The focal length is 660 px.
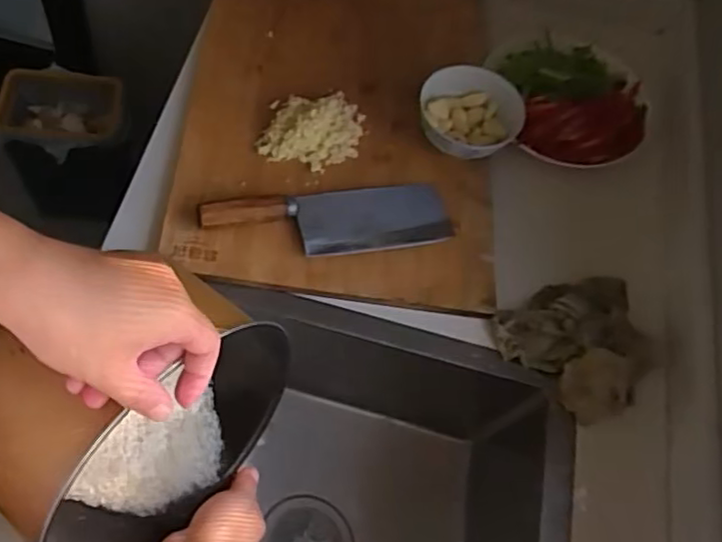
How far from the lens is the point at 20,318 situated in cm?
29.5

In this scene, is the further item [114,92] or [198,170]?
[114,92]

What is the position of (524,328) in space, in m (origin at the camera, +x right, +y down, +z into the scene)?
(0.157, 0.057, 0.686)

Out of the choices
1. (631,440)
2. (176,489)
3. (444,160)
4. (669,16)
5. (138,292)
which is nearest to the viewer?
(138,292)

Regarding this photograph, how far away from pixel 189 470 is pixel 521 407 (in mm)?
355

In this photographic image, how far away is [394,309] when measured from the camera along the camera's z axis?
2.237 ft

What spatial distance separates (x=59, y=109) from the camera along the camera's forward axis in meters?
1.34

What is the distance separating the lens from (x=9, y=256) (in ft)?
0.95

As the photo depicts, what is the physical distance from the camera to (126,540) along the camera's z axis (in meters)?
0.50

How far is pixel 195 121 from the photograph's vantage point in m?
0.73

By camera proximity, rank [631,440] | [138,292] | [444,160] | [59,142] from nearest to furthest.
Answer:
[138,292] → [631,440] → [444,160] → [59,142]

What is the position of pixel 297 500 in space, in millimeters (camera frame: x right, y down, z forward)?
(-78, 271, 770)

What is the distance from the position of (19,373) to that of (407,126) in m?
0.53

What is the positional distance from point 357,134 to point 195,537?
18.16 inches

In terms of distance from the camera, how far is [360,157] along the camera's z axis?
74.3cm

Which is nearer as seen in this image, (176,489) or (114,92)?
(176,489)

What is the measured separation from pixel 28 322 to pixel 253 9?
2.052ft

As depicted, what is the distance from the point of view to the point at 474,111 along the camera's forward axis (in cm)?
77.0

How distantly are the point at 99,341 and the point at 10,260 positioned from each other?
2.28 inches

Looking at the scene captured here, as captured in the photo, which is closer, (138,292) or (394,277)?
(138,292)

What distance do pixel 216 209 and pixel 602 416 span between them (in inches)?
16.56

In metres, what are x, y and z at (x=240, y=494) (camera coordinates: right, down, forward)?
(-0.100, 0.183, 0.525)

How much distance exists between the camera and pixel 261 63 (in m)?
0.79
